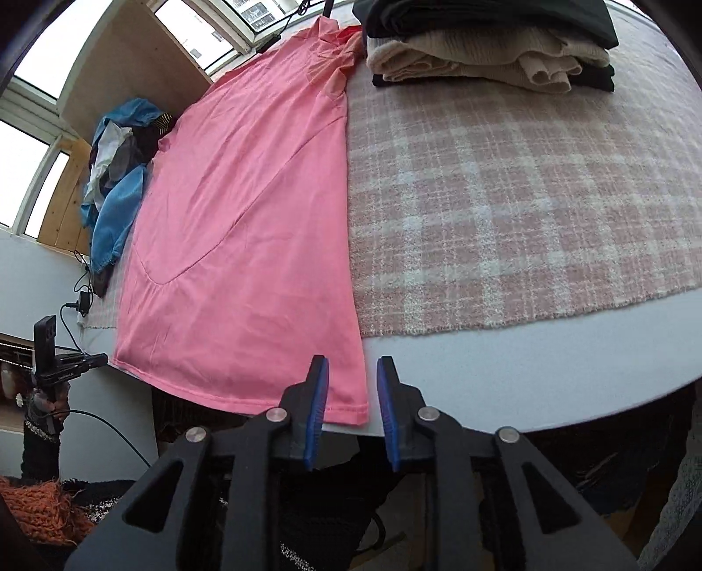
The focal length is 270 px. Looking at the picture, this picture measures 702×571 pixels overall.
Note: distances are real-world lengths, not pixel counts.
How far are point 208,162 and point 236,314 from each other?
243mm

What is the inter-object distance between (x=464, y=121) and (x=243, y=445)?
0.237 m

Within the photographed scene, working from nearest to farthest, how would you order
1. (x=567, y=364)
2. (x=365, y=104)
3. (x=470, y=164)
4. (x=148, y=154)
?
(x=567, y=364)
(x=470, y=164)
(x=365, y=104)
(x=148, y=154)

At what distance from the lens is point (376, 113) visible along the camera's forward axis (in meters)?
0.208

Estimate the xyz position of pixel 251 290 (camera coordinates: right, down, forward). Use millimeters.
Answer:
(-81, -2, 213)

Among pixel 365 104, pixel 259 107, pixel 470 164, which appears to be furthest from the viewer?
pixel 259 107

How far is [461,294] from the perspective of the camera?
14.7cm

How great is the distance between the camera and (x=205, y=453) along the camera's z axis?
6.1cm

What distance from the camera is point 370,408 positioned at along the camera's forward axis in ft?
0.531

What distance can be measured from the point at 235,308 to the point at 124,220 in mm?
499

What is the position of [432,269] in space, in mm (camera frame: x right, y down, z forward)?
(50, -14, 158)

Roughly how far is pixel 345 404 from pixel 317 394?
81 mm

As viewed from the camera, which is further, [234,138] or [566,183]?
[234,138]

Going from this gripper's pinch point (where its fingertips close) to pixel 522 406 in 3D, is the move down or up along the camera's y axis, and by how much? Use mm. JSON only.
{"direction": "down", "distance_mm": 27}

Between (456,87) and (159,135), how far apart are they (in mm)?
745

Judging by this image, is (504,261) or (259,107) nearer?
(504,261)

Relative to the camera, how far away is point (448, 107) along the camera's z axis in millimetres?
176

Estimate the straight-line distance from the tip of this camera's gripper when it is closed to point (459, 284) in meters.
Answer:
0.077

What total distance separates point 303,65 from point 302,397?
419mm

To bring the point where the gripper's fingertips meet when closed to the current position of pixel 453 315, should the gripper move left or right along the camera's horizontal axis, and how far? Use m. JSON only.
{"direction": "right", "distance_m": 0.058}

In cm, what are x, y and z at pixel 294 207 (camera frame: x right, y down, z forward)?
(-4.5, -6.9, 21.0)

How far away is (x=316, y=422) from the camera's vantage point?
0.083 meters

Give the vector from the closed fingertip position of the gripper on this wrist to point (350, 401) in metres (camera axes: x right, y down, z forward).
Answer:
(-0.001, 0.034, 0.035)

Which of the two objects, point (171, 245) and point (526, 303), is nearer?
point (526, 303)

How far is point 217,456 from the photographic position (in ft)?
0.213

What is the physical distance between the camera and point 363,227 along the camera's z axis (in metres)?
0.187

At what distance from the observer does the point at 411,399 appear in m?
0.090
